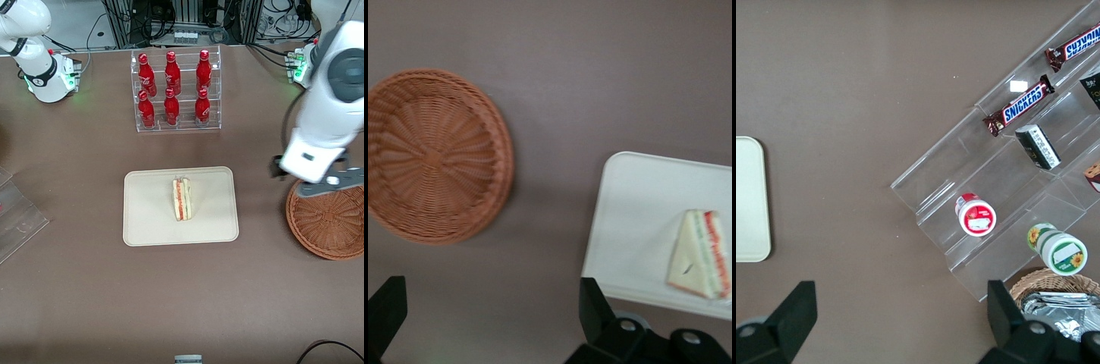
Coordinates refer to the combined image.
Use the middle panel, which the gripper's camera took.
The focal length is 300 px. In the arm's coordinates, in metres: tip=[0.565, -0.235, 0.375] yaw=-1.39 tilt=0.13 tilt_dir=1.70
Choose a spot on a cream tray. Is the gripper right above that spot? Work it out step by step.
Cream tray: pixel (637, 221)
Going straight down, the gripper lands at: (536, 182)
Gap right in the image ~ 0.178 m
Gap up in the image ~ -0.066 m
Image right, in the arm's axes = (cos(yaw), sin(yaw)) = (cos(-1.39), sin(-1.39)) = (0.180, -0.984)
Image up, in the arm's axes = (-sin(yaw), cos(yaw)) = (0.984, 0.180)
Move = gap right * image right + gap up * image up = 0.178 * (0.180, -0.984) + (-0.066) * (0.984, 0.180) = (-0.033, -0.187) m
Target = tip + move = (0.565, -0.235) + (-0.033, -0.187) = (0.532, -0.422) m
Length of the move = sqrt((-0.033)**2 + (-0.187)**2) = 0.190 m
Lined up (within 0.02 m)? 0.190 >= 0.02, so no
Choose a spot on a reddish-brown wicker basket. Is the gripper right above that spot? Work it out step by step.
Reddish-brown wicker basket: pixel (428, 155)
Going straight down, the gripper lands at: (536, 182)
Gap right in the image ~ -0.192 m
Gap up in the image ~ 0.048 m
Image right, in the arm's axes = (cos(yaw), sin(yaw)) = (cos(-1.39), sin(-1.39)) = (0.180, -0.984)
Image up, in the arm's axes = (-sin(yaw), cos(yaw)) = (0.984, 0.180)
Move = gap right * image right + gap up * image up = -0.192 * (0.180, -0.984) + 0.048 * (0.984, 0.180) = (0.013, 0.198) m
Target = tip + move = (0.565, -0.235) + (0.013, 0.198) = (0.578, -0.037) m
Length of the move = sqrt(0.013**2 + 0.198**2) = 0.198 m
Lined up (within 0.02 m)? 0.198 >= 0.02, so no
